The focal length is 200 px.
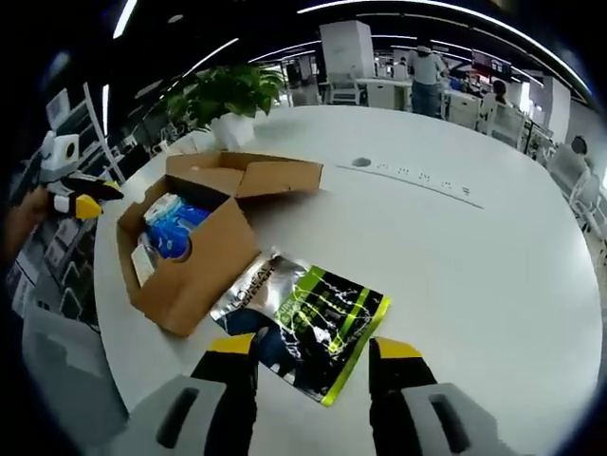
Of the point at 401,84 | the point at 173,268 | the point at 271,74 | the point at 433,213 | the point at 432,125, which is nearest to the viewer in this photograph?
the point at 173,268

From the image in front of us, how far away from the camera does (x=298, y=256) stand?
0.801 feet

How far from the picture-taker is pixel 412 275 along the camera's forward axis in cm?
20.2

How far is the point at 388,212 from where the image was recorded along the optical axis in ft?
0.885

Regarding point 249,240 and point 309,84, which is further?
point 309,84

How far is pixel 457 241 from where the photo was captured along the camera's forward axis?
0.713 feet

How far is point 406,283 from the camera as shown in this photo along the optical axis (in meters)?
0.197

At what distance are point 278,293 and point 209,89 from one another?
0.599 m

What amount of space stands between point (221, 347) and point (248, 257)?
16.1 centimetres

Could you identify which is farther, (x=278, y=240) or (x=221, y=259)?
(x=278, y=240)

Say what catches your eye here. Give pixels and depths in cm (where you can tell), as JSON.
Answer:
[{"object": "green-and-black foil pouch", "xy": [303, 319], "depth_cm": 18.6}, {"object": "round cable port", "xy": [360, 162]}, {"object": "plant", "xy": [228, 95], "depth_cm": 42.2}, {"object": "box", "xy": [194, 261], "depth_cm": 17.2}]

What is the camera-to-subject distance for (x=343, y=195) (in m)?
0.310

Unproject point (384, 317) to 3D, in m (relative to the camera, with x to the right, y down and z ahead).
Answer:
(0.069, 0.071, 0.178)

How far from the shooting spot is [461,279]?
184mm

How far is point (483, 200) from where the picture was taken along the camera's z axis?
259 millimetres

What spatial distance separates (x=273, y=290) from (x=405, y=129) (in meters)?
0.597

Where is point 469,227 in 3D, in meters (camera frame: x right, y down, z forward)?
(0.230, -0.025, 0.228)

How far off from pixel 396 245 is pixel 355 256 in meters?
0.055
